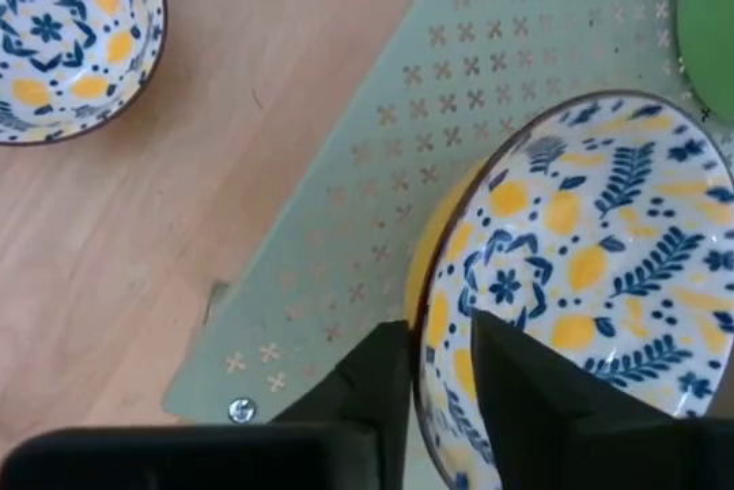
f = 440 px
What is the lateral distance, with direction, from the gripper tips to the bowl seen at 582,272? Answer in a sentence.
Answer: Centering the tool tip on the bowl seen at 582,272 calls for a sideways translation of 5.3 cm to the right.
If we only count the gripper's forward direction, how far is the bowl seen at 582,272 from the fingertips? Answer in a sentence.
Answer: The along-axis distance from the fingertips to the bowl seen at 582,272 works out to 4.1 cm.
